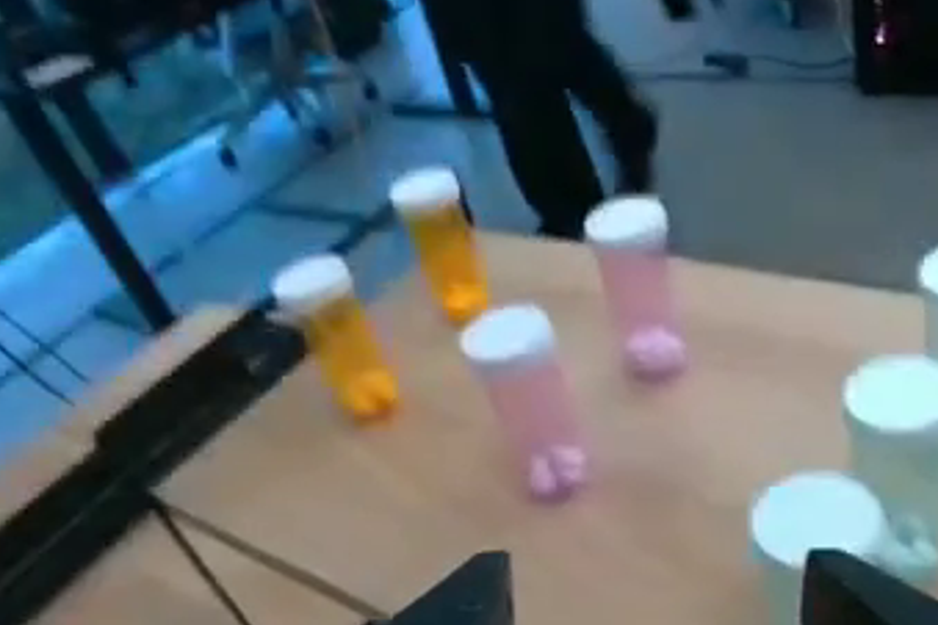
Query: Taking max over x of the image's centre point and the white cap at (820, 512), which would be picked, the centre or the object?
Result: The object.
Query: After mirroring the image left-to-right, would the pink bottle at (504, 338) sit to the left or right of the white cap at (820, 512)?
Result: Right.
